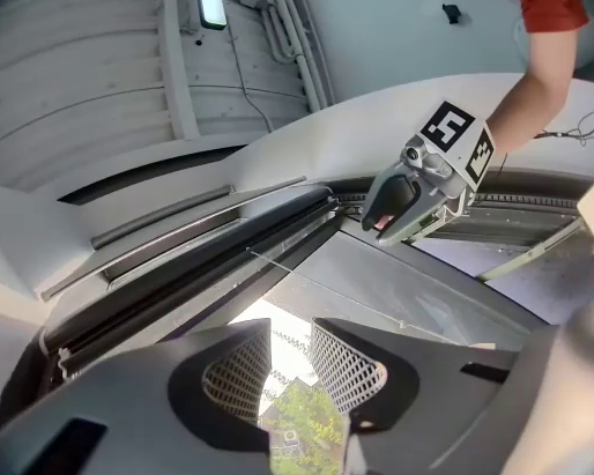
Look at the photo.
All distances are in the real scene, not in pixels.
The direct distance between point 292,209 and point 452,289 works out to 47.4 centimetres.
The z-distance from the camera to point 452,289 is 36.3 centimetres.
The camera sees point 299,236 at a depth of 40.3 centimetres.
